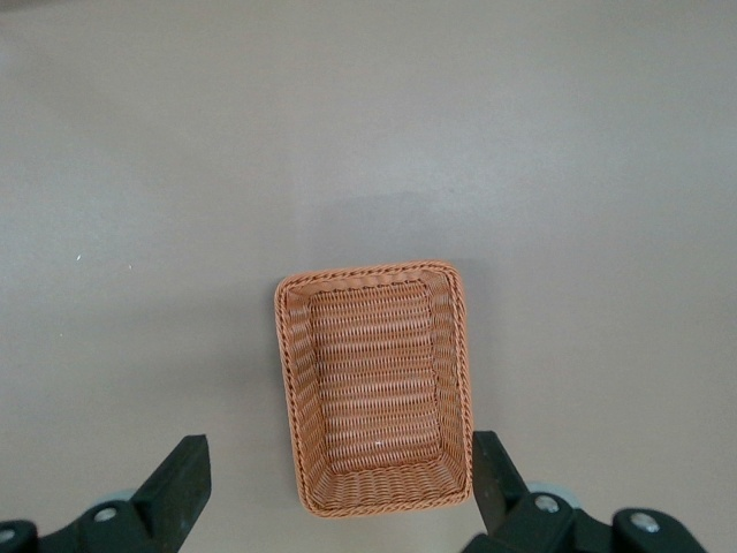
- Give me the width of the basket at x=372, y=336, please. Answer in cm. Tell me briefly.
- 23.7 cm, roughly.
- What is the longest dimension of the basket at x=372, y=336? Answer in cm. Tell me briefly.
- About 33.3 cm.
